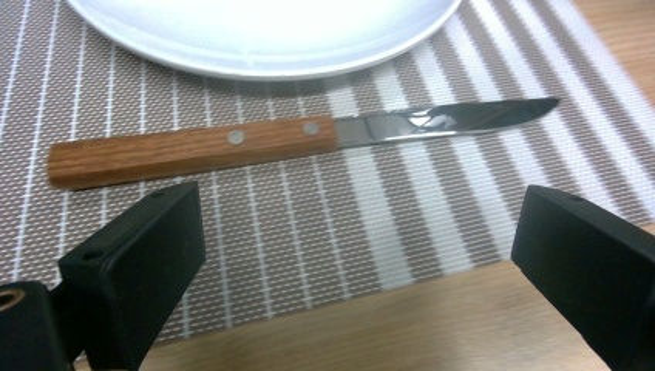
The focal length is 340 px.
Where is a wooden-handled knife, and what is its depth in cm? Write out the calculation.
Position in the image: (271, 138)
Edge pixels: (46, 168), (550, 112)
Apparent span = √((550 − 46)² + (168 − 112)²) = 507 px
True span ≈ 19.8 cm
Depth = focal length × true span ÷ apparent span = 340 × 19.8 ÷ 507 = 13.3 cm
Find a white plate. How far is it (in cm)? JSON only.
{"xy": [263, 39], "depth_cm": 15.3}
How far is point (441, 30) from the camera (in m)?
0.168
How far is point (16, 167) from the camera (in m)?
0.121
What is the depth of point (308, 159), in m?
0.131
